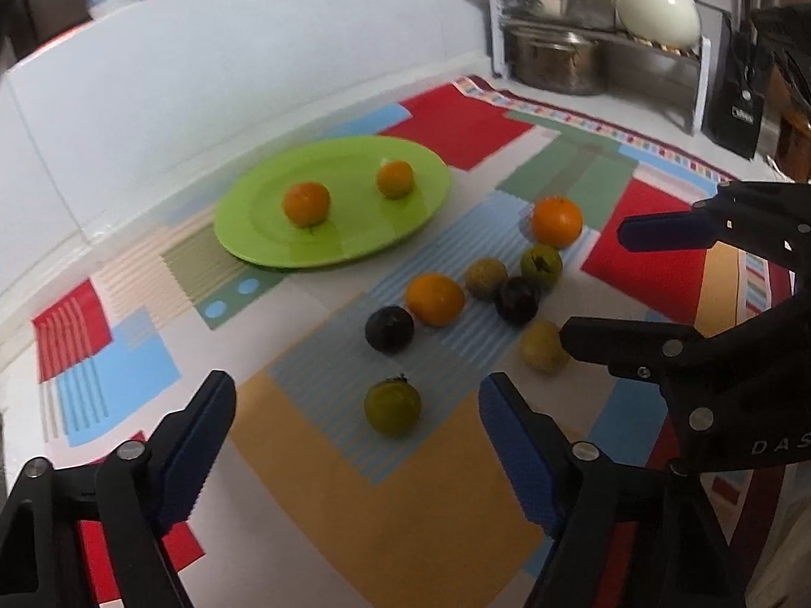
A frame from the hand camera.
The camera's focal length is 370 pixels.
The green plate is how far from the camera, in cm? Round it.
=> 30cm.
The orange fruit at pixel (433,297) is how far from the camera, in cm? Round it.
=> 21cm.
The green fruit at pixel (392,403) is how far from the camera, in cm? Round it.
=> 17cm.
